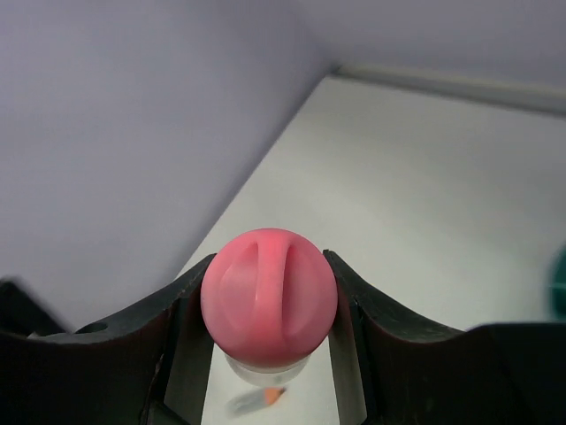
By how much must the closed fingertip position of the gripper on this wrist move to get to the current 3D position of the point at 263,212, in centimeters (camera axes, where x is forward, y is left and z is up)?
(51.1, 3.4, 2.3)

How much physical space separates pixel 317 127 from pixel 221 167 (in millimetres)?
215

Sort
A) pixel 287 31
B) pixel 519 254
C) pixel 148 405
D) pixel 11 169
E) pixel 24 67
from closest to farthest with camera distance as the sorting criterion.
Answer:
pixel 148 405
pixel 519 254
pixel 24 67
pixel 11 169
pixel 287 31

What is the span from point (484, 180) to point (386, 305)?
1.335 feet

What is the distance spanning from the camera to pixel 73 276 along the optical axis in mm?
660

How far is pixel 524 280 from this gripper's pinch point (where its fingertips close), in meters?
0.323

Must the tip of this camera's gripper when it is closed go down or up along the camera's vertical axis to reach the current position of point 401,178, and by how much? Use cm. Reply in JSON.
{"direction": "up", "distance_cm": 7.2}

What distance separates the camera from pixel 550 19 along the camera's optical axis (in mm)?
358

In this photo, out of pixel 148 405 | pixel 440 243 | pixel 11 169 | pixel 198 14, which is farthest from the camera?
pixel 198 14

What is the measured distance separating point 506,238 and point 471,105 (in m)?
0.211

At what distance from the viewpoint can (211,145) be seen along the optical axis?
70.0 cm

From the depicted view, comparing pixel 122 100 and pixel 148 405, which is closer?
pixel 148 405

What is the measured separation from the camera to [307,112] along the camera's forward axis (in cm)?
72.5

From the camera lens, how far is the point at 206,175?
0.719 meters

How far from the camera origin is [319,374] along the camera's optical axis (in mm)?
440

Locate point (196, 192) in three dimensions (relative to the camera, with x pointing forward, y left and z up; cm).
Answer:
(72.4, 18.2, 4.6)

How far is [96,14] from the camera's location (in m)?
0.520

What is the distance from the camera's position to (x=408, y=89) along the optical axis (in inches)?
23.04

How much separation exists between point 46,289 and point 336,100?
2.151 ft

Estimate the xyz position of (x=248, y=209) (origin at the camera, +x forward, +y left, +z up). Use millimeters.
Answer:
(696, 73, 11)

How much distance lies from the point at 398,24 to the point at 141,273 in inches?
25.79

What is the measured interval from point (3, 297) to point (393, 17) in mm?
561

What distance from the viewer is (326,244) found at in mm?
531

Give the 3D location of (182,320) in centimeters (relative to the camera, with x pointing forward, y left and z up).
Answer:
(9.0, 2.6, -2.7)

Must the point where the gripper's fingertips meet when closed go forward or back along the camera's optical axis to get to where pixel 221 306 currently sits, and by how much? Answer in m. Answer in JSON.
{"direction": "back", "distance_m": 0.051}

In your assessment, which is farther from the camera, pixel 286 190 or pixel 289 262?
pixel 286 190

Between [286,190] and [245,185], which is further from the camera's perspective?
[245,185]
